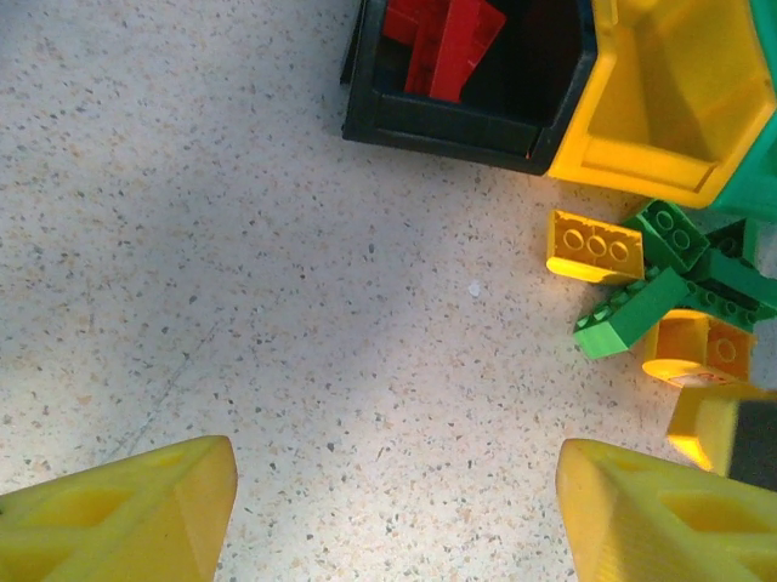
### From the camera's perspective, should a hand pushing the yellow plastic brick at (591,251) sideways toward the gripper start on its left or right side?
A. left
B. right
B. right

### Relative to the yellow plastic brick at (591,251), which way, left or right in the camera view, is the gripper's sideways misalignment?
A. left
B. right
A. left

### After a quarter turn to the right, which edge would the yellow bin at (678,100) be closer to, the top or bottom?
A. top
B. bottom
B. bottom

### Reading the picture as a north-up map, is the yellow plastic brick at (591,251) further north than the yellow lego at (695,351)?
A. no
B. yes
B. yes

